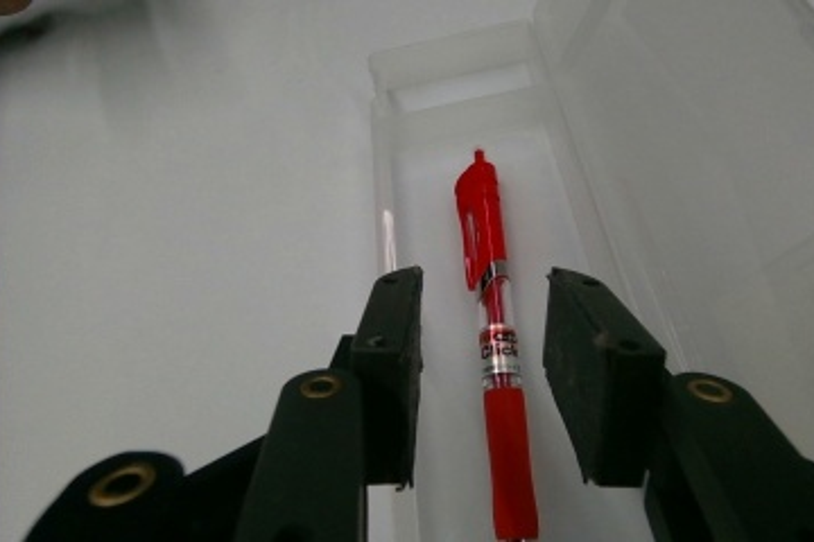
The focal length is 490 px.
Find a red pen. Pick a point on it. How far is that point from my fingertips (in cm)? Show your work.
Where the fingertips would meet: at (474, 299), depth: about 11.2 cm
Red pen: at (478, 188), depth: about 17.7 cm
Forward = object depth - fingertip depth = 17.7 - 11.2 = 6.5 cm
Right of the fingertips: about 0.6 cm
Down from the fingertips: about -3.6 cm
Distance = sqrt(forward^2 + right^2 + down^2) = sqrt(6.5^2 + 0.6^2 + (-3.6)^2) = 7.5 cm
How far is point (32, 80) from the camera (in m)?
0.292
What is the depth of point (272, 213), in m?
0.206
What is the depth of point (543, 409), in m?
0.147
